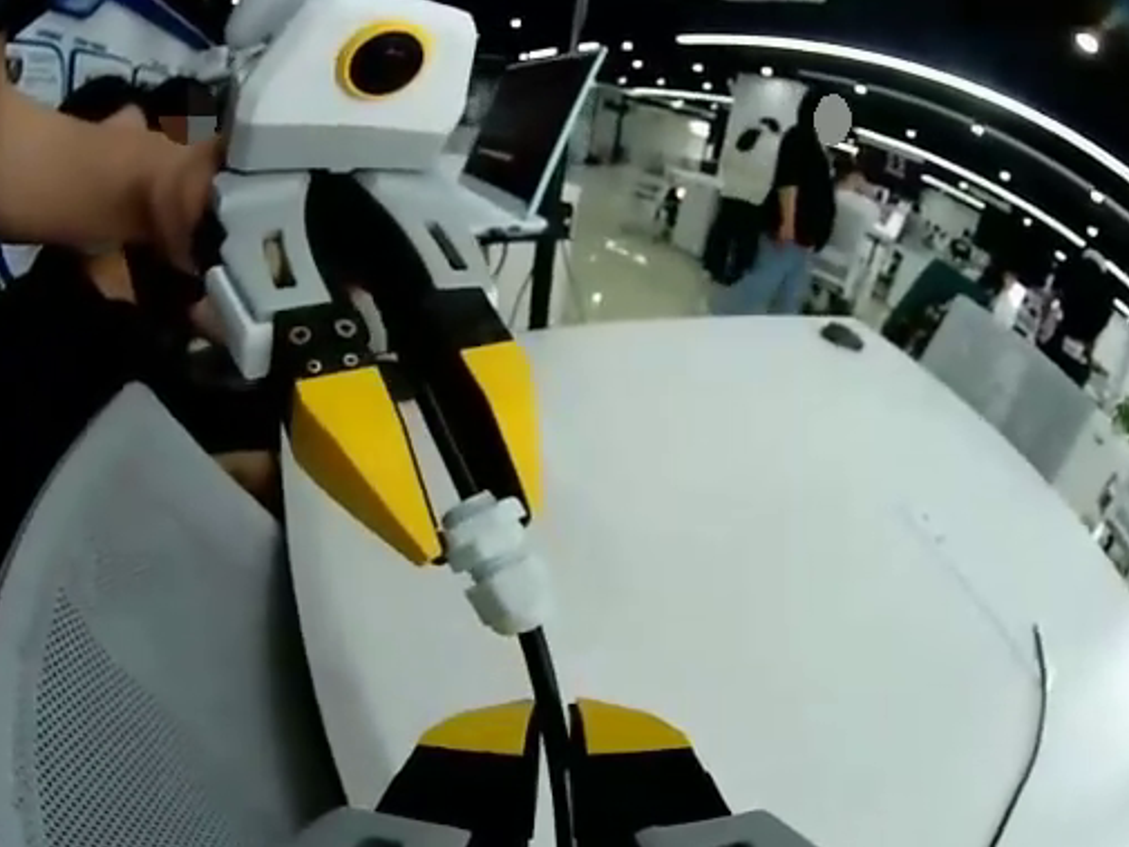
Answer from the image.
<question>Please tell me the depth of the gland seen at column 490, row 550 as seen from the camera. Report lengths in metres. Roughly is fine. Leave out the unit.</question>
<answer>0.10</answer>
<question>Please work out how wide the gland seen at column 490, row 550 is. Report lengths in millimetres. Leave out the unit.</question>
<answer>17</answer>
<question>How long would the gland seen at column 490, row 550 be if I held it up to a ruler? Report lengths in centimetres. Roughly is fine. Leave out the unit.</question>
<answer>3</answer>
